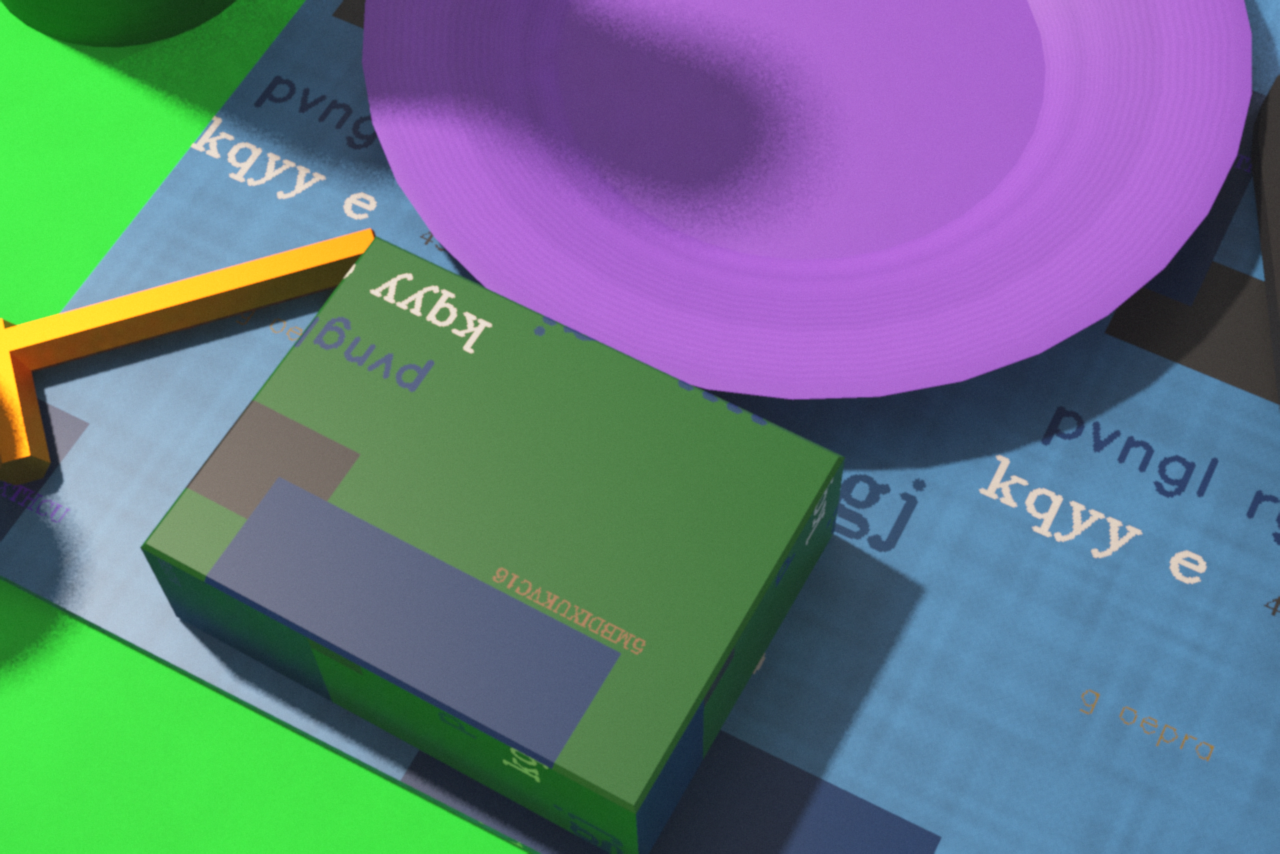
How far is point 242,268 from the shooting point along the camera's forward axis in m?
0.37

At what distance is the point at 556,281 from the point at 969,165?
0.08 m

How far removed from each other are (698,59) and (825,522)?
0.11 m

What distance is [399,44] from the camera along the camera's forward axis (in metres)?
0.39

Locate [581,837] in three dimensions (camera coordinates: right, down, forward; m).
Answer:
(-0.009, 0.065, 0.322)

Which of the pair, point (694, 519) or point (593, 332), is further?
point (593, 332)

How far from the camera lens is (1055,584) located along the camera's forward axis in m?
0.34

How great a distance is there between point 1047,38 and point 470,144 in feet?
0.37

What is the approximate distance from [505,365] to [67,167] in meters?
0.11

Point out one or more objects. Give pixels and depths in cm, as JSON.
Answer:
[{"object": "box", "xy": [501, 543], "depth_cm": 31.8}]

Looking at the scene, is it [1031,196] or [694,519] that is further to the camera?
[1031,196]

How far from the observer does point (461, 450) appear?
32.6 centimetres

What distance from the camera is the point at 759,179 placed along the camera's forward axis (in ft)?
1.25

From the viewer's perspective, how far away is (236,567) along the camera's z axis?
31.7 centimetres

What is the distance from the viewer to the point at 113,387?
36.6cm

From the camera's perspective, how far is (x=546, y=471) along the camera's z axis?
0.32m

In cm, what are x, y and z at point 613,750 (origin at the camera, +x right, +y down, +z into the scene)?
(-0.4, 4.8, 30.1)
